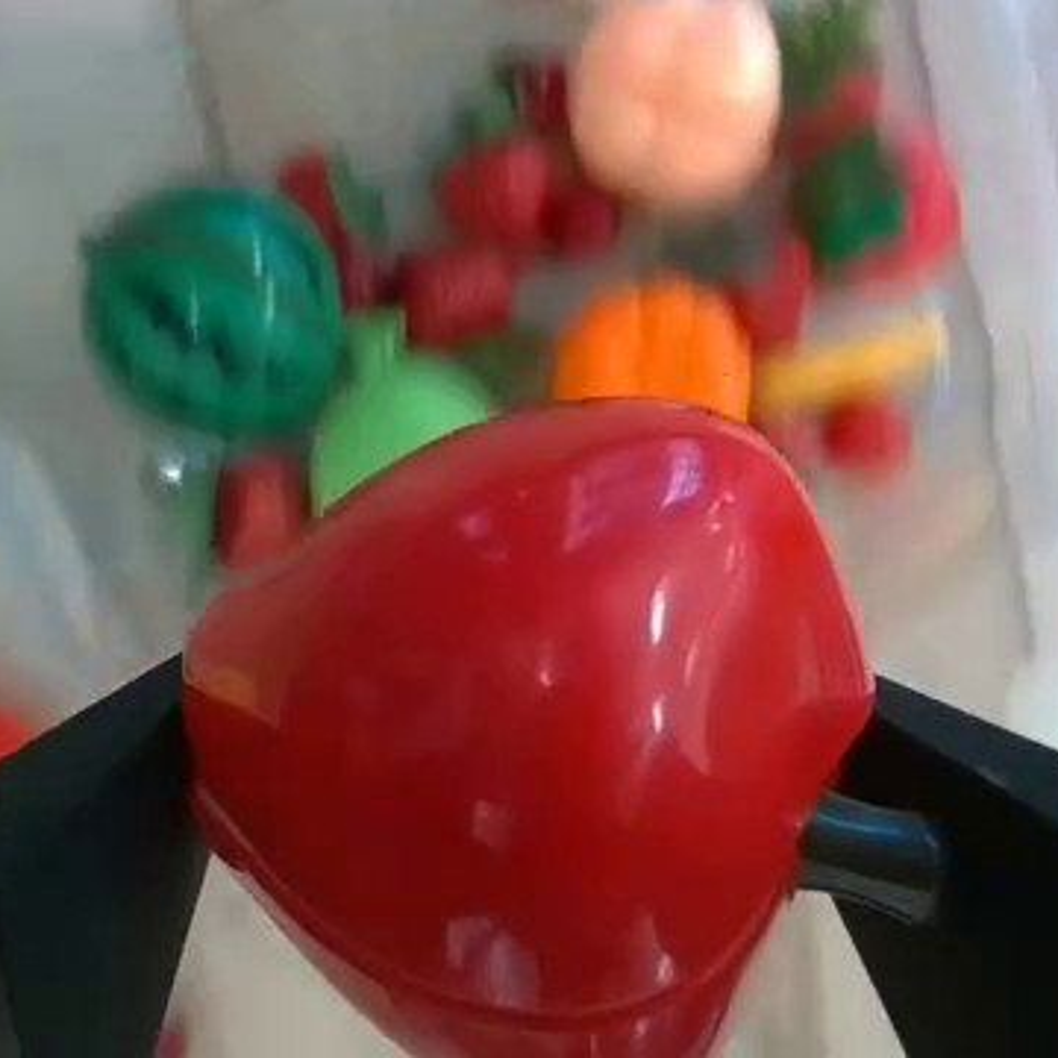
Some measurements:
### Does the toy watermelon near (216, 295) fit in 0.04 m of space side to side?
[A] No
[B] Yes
A

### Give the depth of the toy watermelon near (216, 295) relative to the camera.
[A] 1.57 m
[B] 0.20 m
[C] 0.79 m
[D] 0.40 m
B

